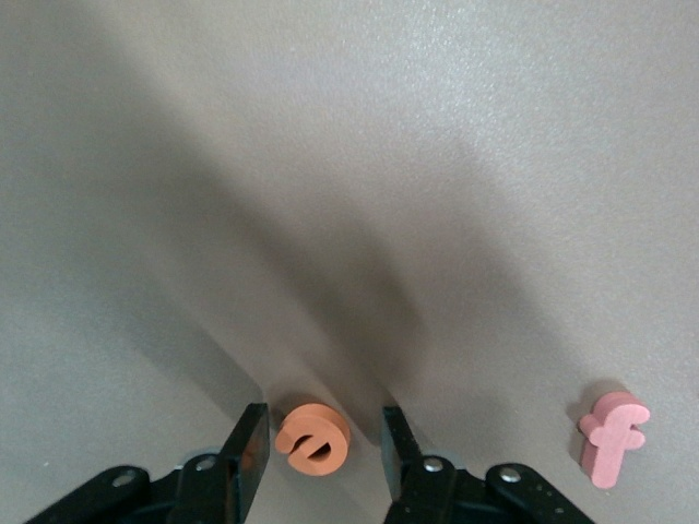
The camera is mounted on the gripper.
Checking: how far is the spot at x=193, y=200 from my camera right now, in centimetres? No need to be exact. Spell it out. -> fourteen centimetres
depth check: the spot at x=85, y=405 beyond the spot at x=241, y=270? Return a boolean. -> true
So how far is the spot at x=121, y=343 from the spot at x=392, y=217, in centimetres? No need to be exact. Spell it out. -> eleven centimetres
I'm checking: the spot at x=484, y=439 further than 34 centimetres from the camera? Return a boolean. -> false
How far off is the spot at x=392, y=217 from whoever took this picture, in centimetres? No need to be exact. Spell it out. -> thirteen centimetres
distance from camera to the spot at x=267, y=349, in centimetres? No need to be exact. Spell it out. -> fifteen centimetres
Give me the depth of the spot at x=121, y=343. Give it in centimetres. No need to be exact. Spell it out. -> sixteen centimetres
